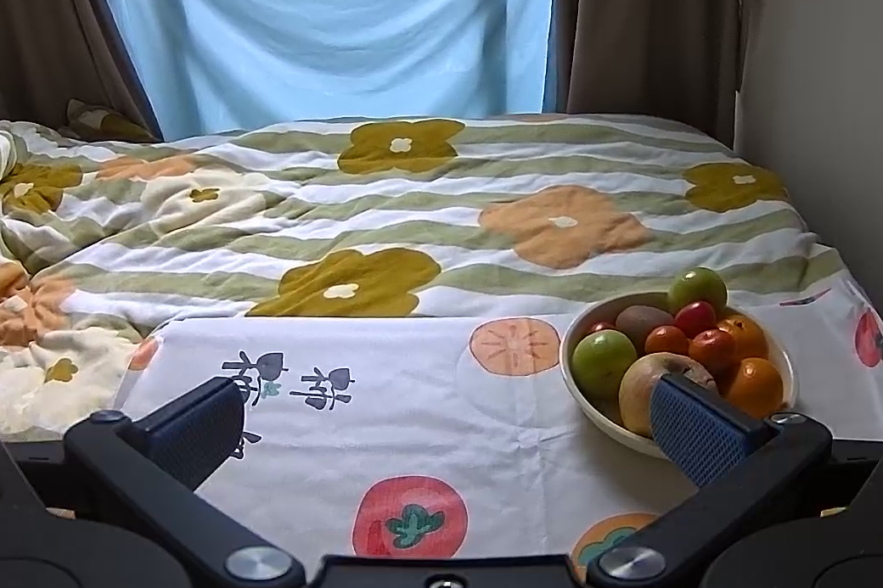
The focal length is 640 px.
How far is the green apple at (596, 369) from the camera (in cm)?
50.1
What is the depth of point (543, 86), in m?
1.810
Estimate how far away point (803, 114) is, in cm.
127.1
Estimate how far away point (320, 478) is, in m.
0.430
